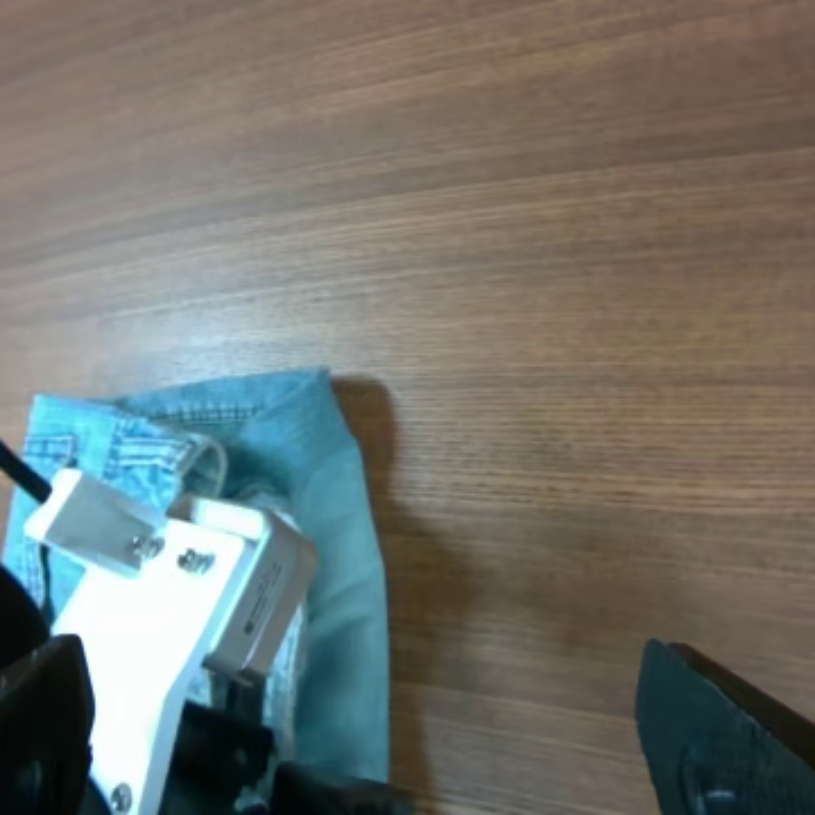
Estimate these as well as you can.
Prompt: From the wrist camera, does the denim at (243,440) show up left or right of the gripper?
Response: Should be left.

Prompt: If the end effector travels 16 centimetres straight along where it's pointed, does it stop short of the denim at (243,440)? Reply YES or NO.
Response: YES.

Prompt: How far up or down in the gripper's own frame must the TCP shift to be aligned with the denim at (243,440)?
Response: The gripper should go 8.9 centimetres down.

